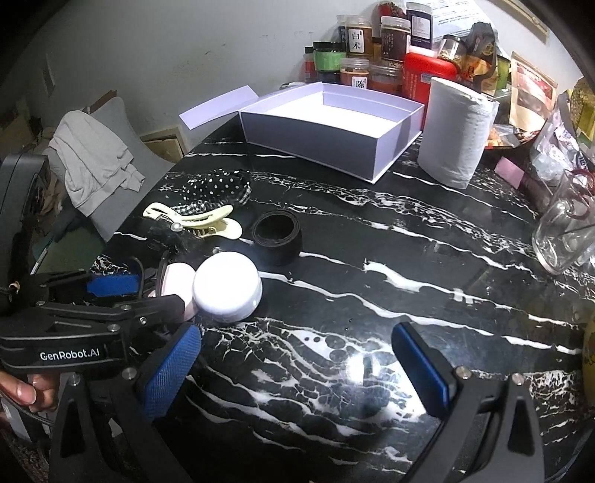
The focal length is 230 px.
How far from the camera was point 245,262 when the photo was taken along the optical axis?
15.8 cm

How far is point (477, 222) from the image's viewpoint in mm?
201

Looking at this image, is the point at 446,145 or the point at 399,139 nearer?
the point at 446,145

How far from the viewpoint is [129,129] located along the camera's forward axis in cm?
67.2

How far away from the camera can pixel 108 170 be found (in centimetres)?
61.2

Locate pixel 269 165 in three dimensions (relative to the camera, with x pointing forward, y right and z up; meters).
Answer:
(0.289, -0.034, 0.122)

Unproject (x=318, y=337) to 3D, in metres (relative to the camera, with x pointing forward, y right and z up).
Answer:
(0.155, 0.017, -0.057)

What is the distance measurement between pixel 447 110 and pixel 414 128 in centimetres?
12.4

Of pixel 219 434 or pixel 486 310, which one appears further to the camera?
pixel 486 310

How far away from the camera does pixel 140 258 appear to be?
21.9 centimetres

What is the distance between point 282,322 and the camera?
0.17 m

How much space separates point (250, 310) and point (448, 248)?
18.9 centimetres

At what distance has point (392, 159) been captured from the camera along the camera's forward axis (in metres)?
0.27

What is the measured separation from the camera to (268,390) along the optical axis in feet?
0.45

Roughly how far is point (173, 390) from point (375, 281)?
0.522 feet

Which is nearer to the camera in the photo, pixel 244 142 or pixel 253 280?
pixel 253 280

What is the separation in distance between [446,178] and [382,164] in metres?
0.09
